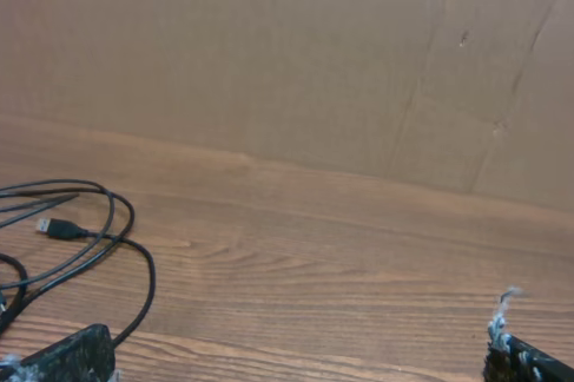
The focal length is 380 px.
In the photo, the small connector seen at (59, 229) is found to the left of the gripper.
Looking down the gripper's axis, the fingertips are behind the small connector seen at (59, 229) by 24.7 centimeters.
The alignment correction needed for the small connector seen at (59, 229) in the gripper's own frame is 23.4 centimeters to the left and 10.1 centimeters down.
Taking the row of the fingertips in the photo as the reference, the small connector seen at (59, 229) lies above it.
